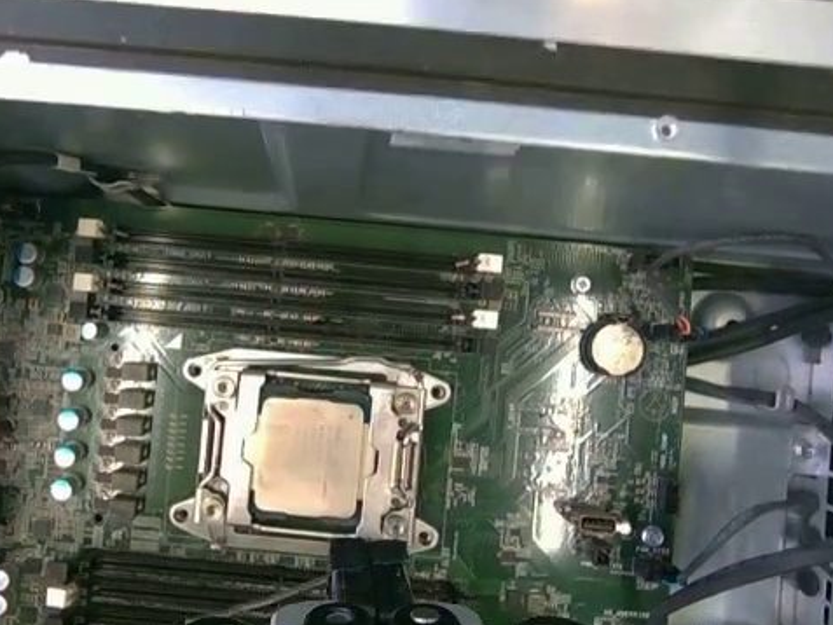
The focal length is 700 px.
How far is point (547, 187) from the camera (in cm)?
20.0
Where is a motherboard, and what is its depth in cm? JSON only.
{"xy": [180, 397], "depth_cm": 26.7}
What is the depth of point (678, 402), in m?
0.27
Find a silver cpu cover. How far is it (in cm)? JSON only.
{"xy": [309, 453], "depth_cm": 25.9}
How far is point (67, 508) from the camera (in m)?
0.27
